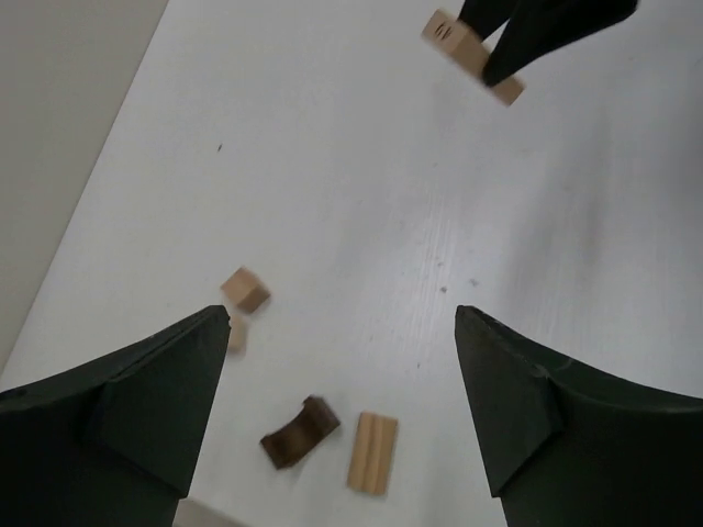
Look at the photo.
If this image were projected onto a see-through screen, is the cube seen at column 246, row 290 on the right or left for viewers behind the screen? Answer: right
The cube seen at column 246, row 290 never gets reached by a sideways scan starting at the image centre if the scan goes which way, left or right? Answer: right
